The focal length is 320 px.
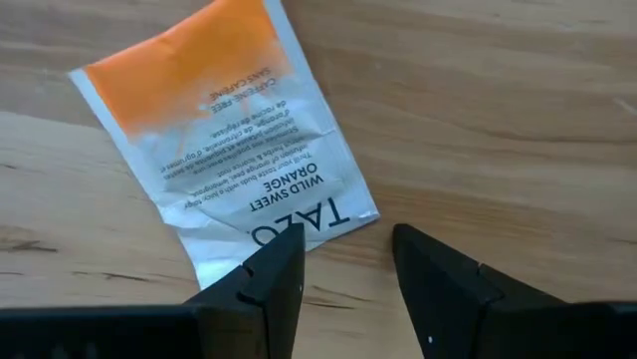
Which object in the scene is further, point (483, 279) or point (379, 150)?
point (379, 150)

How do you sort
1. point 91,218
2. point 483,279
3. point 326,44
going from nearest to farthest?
1. point 483,279
2. point 326,44
3. point 91,218

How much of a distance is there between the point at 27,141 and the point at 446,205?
0.137 meters

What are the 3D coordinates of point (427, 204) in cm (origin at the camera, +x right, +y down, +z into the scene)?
(3.2, 0.8, 10.2)

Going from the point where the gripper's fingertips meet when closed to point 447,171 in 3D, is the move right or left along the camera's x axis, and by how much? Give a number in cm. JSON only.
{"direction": "right", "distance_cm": 2.6}

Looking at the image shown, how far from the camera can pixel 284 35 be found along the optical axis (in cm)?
9.0

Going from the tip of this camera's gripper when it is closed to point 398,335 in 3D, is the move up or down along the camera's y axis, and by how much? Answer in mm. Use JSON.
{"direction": "down", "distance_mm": 38}

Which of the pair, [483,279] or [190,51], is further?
[190,51]

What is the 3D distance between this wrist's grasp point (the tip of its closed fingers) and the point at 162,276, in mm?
72

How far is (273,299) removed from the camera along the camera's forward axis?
6.2cm

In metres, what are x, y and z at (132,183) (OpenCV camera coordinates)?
(-0.064, 0.001, 0.107)

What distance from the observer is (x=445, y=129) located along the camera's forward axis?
9.4cm

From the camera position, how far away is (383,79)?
3.60 inches

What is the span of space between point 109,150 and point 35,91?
2.8 centimetres

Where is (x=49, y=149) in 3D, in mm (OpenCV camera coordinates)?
(-91, -10, 106)

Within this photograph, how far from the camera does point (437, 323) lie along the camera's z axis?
2.99 inches

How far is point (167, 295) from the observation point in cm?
11.9

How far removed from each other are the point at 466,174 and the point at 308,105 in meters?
0.052

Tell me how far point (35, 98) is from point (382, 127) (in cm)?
10.9

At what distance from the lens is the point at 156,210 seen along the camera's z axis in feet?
0.358

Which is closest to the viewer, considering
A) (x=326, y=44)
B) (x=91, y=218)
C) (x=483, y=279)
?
(x=483, y=279)

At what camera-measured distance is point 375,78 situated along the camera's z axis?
0.092 meters

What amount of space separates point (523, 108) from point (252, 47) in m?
0.078

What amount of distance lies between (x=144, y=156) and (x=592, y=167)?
135 millimetres

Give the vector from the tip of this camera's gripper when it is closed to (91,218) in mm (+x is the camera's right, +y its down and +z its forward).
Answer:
(-93, -5, 3)

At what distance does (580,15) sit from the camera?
0.273 feet
